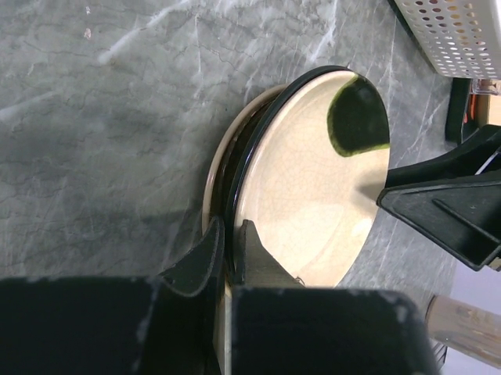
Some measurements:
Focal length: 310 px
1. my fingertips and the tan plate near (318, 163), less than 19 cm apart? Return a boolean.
True
